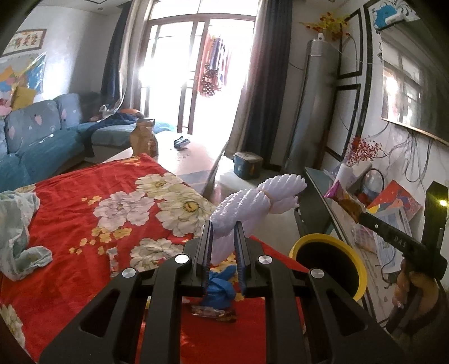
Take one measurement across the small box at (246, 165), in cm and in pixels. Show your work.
Real size ≈ 31.9 cm
Edges: (234, 165), (261, 165)
Size in the image = 261 - 234 = 27 px
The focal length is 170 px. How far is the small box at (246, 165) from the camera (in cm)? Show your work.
Depth = focal length · real size / size in the image = 170 · 31.9 / 27 = 200.9 cm
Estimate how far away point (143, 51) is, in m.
1.901
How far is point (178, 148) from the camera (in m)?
1.280
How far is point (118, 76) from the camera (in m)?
1.811
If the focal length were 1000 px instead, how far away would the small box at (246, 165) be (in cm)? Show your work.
Depth = focal length · real size / size in the image = 1000 · 31.9 / 27 = 1181.5 cm
